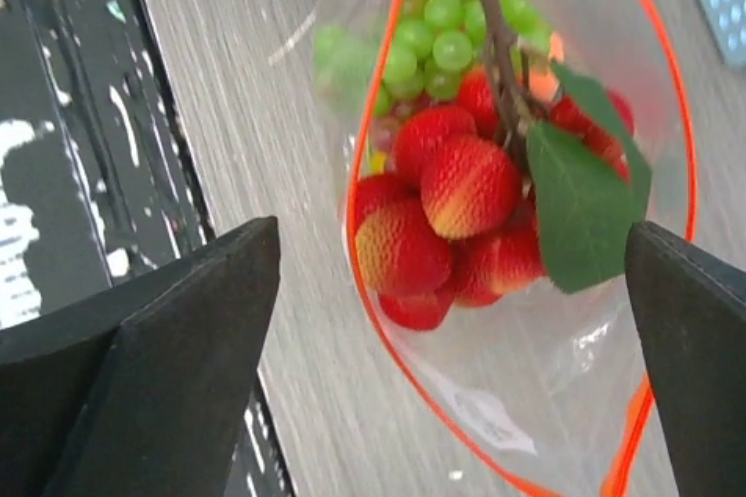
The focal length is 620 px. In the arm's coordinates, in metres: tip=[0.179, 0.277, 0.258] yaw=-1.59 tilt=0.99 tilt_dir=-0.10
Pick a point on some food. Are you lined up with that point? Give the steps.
Food: at (472, 184)
Where the gripper would land, going straight down: (427, 232)
Error right in the image ≈ 0.015 m
Error up in the image ≈ 0.016 m
Image right, in the arm's axes = (cos(yaw), sin(yaw)) = (cos(-1.59), sin(-1.59)) = (-0.019, -1.000)
Image up, in the arm's axes = (-sin(yaw), cos(yaw)) = (1.000, -0.019)
Move = error right × image right + error up × image up = 0.015 × (-0.019, -1.000) + 0.016 × (1.000, -0.019) = (0.016, -0.015) m
Target = tip + move = (0.179, 0.277) + (0.016, -0.015) = (0.195, 0.262) m
Distance to move = √(0.016² + (-0.015)²) = 0.022 m
Lined up (within 0.02 m)? 0.022 ≥ 0.02, so no
